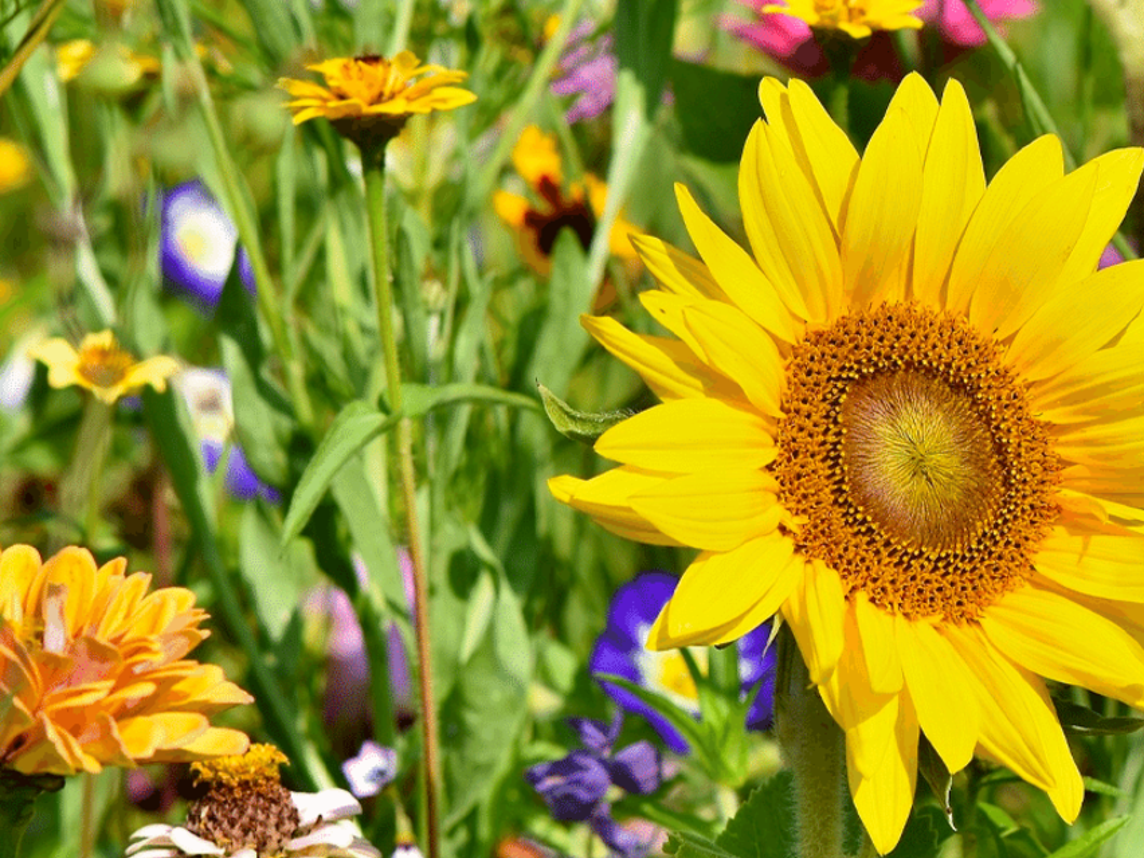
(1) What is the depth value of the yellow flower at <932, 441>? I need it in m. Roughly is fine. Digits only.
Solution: 0.51
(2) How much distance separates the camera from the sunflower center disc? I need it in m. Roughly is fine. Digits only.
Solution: 0.50
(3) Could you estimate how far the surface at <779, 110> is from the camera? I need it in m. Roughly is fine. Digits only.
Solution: 0.48
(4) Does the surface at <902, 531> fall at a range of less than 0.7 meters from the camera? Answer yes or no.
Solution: Yes
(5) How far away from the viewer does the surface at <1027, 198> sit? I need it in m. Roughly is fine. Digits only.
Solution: 0.48
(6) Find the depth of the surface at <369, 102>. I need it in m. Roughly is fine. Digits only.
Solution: 0.54
